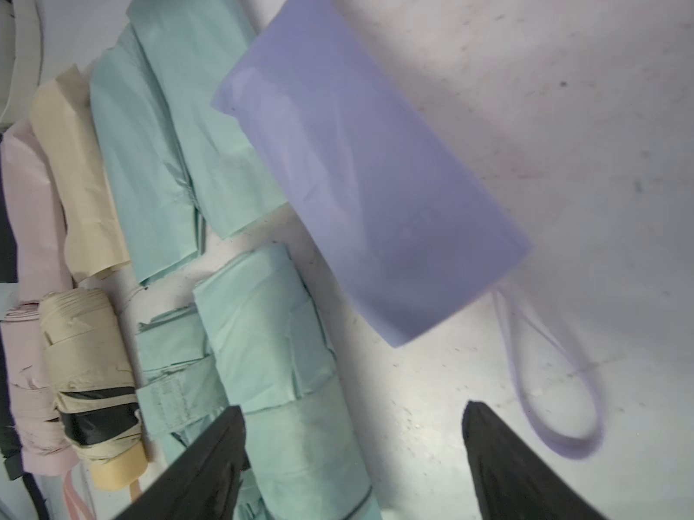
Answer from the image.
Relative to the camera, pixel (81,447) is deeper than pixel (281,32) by eighty-nine millimetres.
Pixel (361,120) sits one hundred twenty-seven millimetres from the camera.
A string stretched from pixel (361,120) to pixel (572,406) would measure one hundred forty-seven millimetres.
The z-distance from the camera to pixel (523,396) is one hundred thirty-two millimetres.
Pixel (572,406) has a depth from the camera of one hundred twenty-four millimetres.
